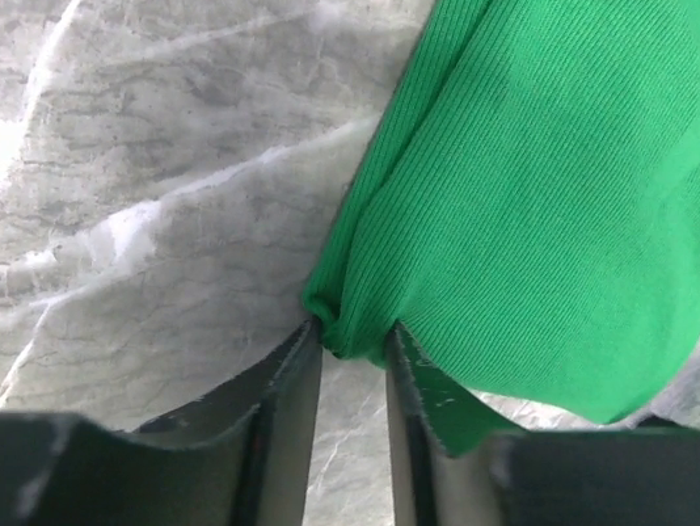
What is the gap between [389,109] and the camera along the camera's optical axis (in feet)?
0.432

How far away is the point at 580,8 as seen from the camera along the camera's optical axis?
0.132m

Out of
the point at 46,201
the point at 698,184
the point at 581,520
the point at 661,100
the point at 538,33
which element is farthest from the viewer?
the point at 698,184

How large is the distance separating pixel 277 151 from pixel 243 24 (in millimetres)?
29

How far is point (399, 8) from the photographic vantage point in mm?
123

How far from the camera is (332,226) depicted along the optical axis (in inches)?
5.52

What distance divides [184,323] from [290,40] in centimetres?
7.4

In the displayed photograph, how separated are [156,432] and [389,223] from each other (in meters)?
0.083

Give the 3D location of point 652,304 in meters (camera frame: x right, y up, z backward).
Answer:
(0.124, -0.017, -0.205)

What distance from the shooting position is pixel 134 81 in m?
0.105

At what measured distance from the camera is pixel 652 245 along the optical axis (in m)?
0.188

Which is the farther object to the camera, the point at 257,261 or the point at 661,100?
the point at 661,100

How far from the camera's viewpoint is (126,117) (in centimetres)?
10.7

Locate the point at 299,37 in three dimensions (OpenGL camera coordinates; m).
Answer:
(-0.011, 0.050, -0.116)

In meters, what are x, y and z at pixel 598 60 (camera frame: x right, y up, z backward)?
(0.070, 0.057, -0.141)

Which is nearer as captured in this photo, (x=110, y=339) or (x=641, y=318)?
(x=110, y=339)

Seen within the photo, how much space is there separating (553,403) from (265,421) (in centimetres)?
15.6

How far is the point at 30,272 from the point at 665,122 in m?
0.185

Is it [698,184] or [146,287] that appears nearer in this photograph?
[146,287]

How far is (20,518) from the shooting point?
0.036m

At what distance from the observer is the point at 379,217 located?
0.138m

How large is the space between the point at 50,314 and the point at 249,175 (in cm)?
5.5

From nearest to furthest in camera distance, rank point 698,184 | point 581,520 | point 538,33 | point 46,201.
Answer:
point 581,520
point 46,201
point 538,33
point 698,184
